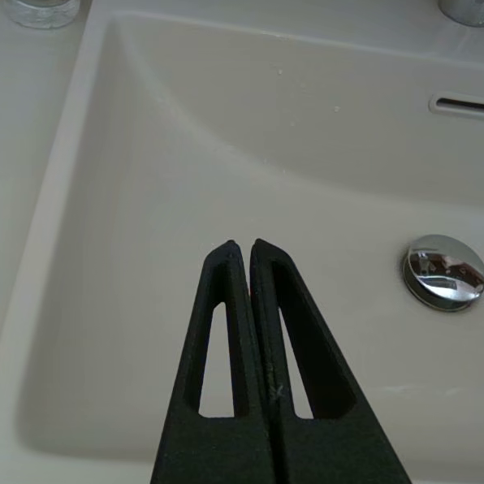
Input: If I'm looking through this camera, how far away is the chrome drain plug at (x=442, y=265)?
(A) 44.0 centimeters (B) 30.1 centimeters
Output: A
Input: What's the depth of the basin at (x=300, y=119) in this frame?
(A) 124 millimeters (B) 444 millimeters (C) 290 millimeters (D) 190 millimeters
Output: B
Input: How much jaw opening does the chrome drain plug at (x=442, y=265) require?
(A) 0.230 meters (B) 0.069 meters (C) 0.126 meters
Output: B
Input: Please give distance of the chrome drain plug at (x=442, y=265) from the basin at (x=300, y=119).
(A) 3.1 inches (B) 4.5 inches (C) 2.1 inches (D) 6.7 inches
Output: D
